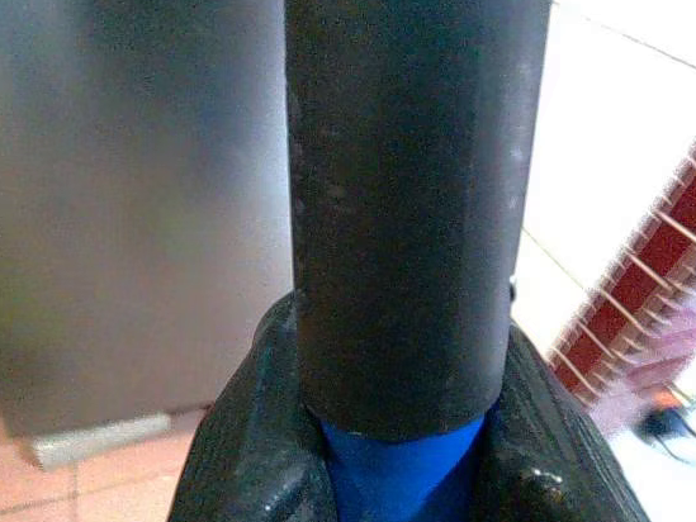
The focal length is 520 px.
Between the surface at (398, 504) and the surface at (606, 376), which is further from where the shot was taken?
surface at (606, 376)
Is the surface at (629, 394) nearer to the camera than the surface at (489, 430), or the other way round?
surface at (489, 430)
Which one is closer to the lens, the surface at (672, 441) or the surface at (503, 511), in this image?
surface at (503, 511)
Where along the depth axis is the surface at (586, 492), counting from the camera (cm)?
5.6
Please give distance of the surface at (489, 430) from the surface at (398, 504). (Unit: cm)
1.5
